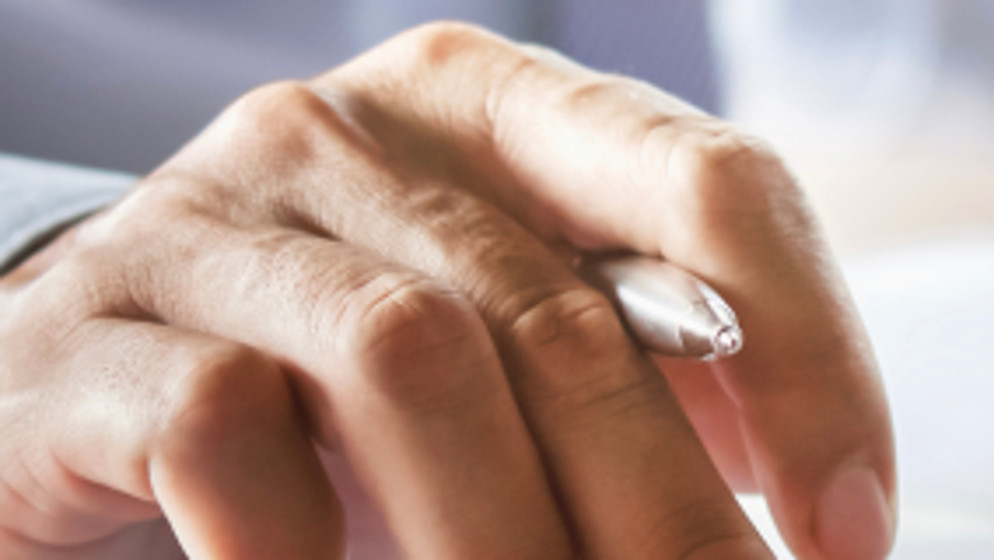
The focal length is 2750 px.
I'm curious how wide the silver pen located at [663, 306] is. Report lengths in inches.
around 0.4 in
